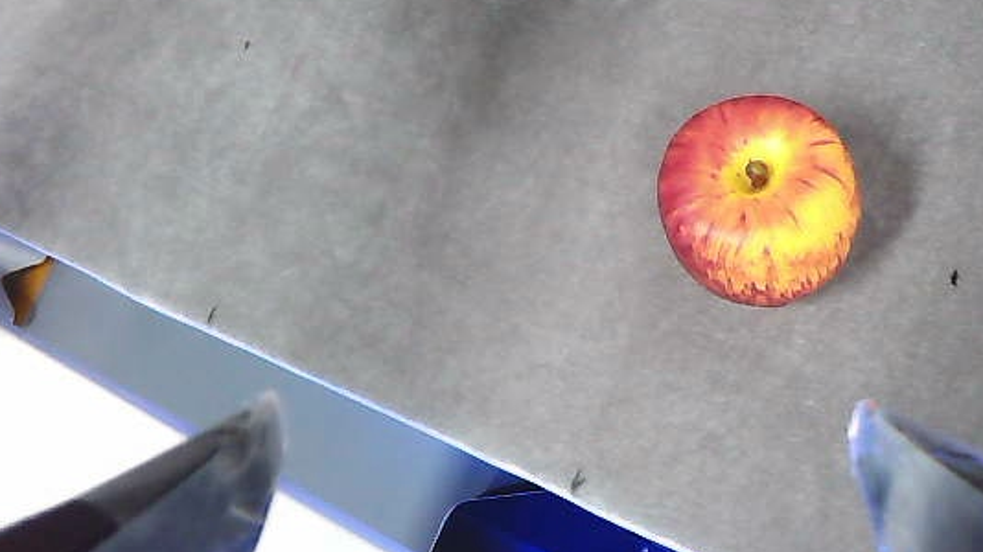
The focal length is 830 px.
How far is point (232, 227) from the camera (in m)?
0.445
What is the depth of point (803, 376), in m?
0.317
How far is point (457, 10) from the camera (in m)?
0.431
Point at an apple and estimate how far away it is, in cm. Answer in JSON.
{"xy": [757, 183], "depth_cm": 28.2}
